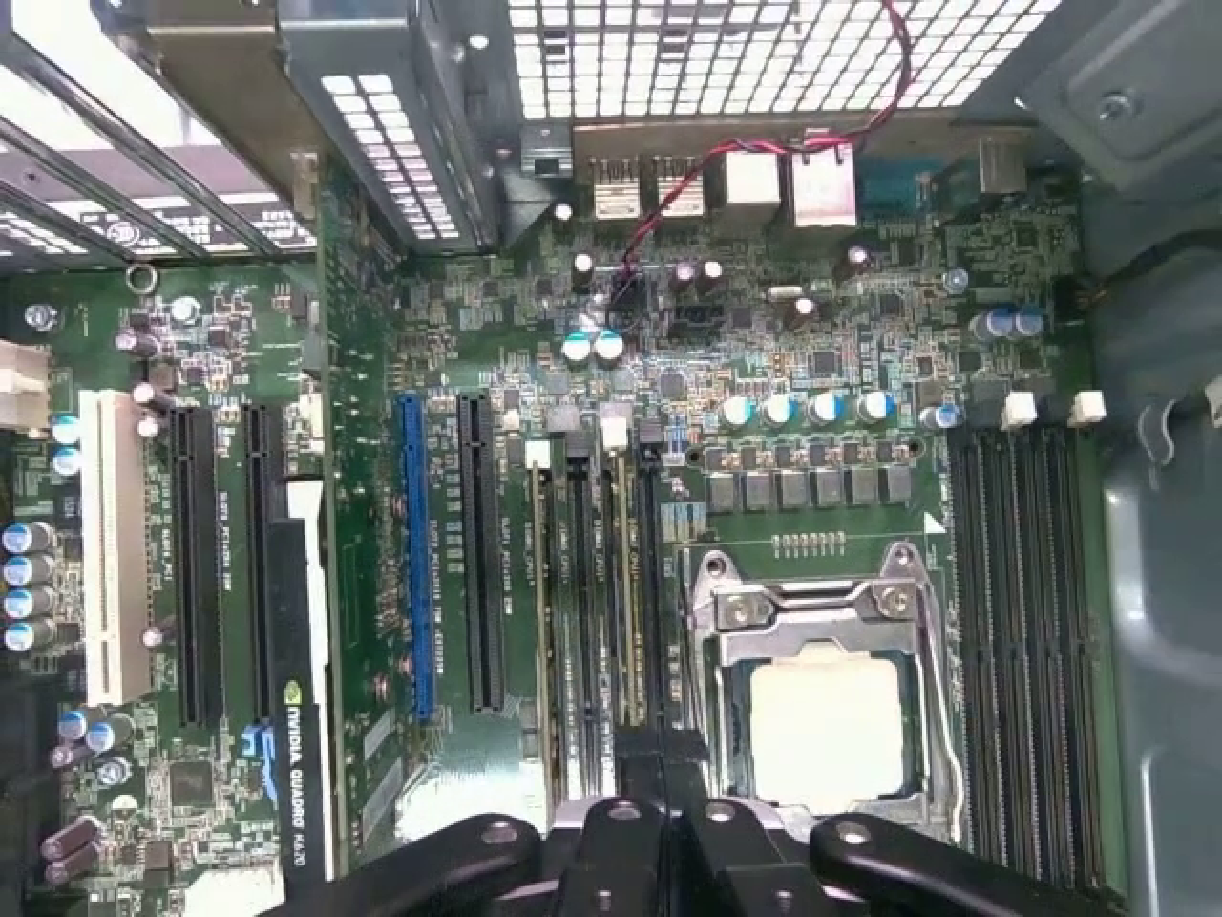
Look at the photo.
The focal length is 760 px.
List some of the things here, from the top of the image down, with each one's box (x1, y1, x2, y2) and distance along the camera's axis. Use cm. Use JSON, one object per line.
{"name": "red and black wire", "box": [622, 0, 915, 271], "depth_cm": 19.7}
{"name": "green motherboard", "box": [0, 174, 1123, 917], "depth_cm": 20.3}

